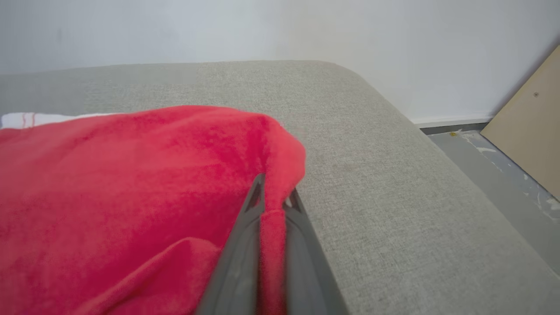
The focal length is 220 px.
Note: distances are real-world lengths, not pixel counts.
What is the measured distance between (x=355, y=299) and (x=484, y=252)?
113 millimetres

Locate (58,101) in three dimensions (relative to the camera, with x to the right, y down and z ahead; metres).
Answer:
(-0.230, -0.076, 0.208)

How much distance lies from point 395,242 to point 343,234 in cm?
3.7

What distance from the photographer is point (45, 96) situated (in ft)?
0.702

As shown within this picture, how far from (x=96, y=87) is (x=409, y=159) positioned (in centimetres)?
35.2

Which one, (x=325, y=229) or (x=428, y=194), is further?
(x=428, y=194)

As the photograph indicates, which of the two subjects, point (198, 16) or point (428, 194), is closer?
point (428, 194)

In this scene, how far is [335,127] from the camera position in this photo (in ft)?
0.759

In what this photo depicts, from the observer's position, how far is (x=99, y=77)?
25.6cm

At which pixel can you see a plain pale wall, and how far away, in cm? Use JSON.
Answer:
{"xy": [262, 30], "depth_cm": 42.3}

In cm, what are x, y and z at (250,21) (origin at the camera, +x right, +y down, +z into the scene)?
(-6.1, -29.7, 40.7)

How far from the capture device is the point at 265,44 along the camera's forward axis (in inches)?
17.40

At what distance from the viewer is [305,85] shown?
30.0 centimetres

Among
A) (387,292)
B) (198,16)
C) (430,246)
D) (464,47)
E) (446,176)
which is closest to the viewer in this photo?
(387,292)

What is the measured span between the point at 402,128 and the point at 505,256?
0.158 meters

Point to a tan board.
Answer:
(533, 131)

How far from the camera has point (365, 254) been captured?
13.7 cm

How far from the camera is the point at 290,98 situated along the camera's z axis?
26.3cm

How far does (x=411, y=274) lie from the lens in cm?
13.3
